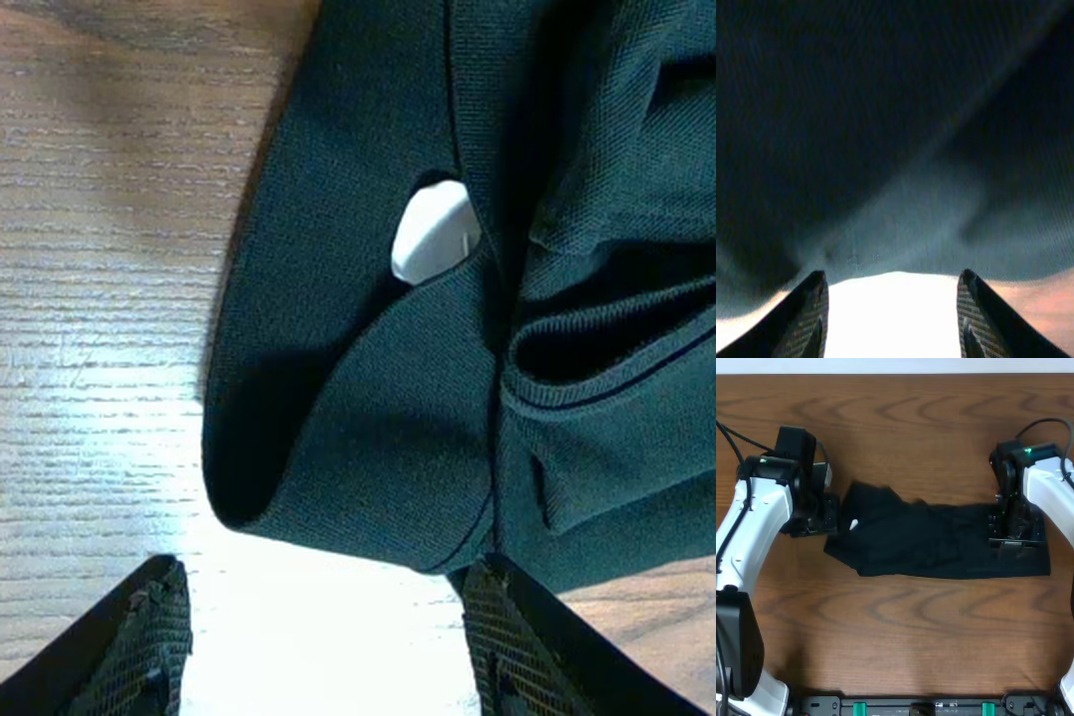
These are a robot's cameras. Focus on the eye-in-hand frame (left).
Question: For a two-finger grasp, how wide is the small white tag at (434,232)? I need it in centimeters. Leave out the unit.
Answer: 2.3

